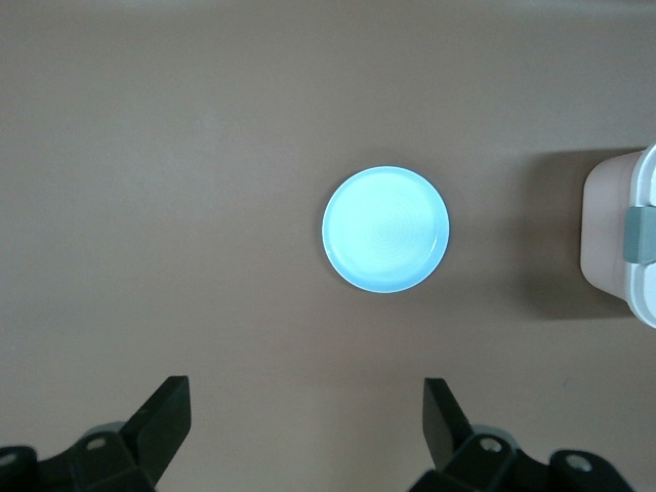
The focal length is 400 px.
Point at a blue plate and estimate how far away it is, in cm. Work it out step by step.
Position in the image: (385, 229)
Edges: (322, 229), (449, 229)
Apparent size = 449 - 322 = 127 px
Physical size ~ 18.7 cm
Depth = focal length * physical size / apparent size = 400 * 18.7 / 127 = 58.9 cm
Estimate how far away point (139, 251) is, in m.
0.605
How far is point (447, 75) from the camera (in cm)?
57.2
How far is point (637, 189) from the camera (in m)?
0.445
